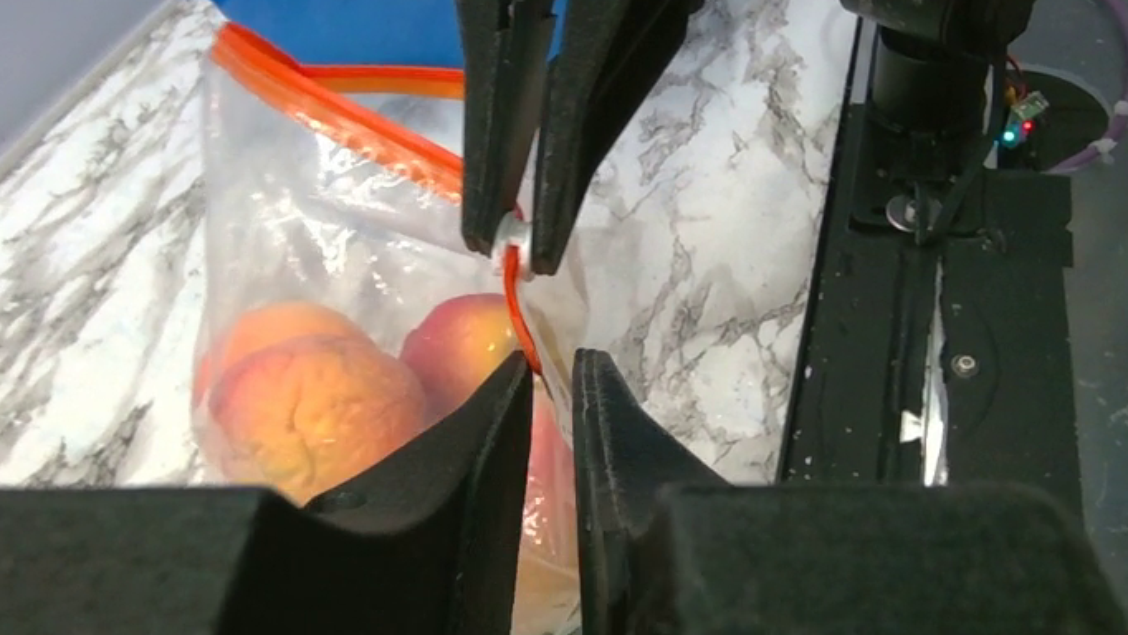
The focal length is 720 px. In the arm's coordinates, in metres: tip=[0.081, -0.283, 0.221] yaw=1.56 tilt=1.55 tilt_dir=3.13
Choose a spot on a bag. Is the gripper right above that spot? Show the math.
Bag: pixel (296, 427)
Where the gripper would land: (670, 614)
Gap right in the picture ≈ -0.091 m
Gap up in the picture ≈ 0.019 m
Picture right, in the arm's axes = (cos(yaw), sin(yaw)) = (cos(1.56), sin(1.56)) = (0.011, 1.000)
Picture up, in the arm's axes = (-sin(yaw), cos(yaw)) = (-1.000, 0.011)
Move = gap right · picture right + gap up · picture up = -0.091 · (0.011, 1.000) + 0.019 · (-1.000, 0.011) = (-0.020, -0.091) m
New position = tip + move = (0.081, -0.283) + (-0.020, -0.091) = (0.061, -0.374) m
Distance to move = √((-0.020)² + (-0.091)²) = 0.093 m
Lined up (within 0.02 m)? 0.093 ≥ 0.02, so no
